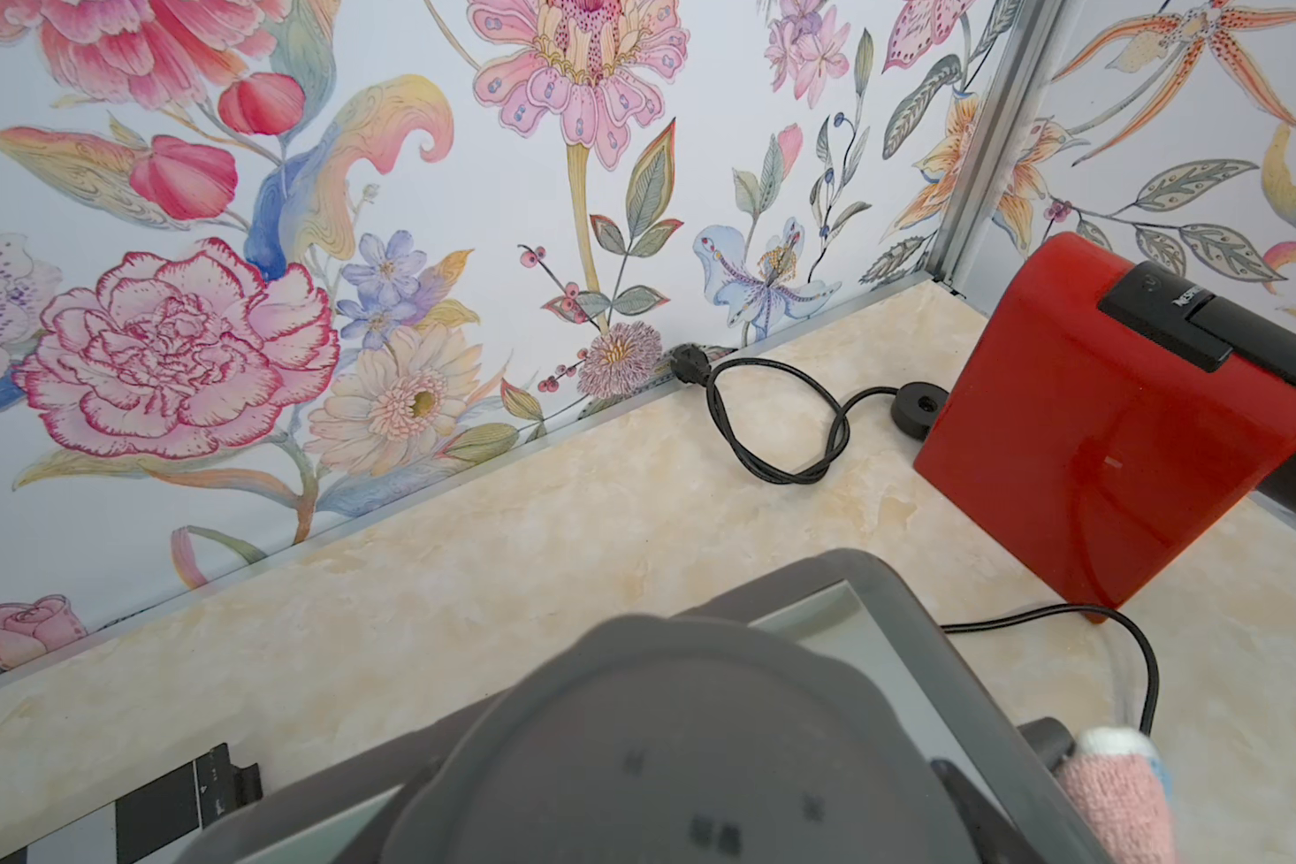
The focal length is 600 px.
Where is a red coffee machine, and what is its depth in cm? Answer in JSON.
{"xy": [1132, 403], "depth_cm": 37.3}
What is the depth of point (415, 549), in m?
0.455
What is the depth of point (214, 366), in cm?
36.1
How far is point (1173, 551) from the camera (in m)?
0.389
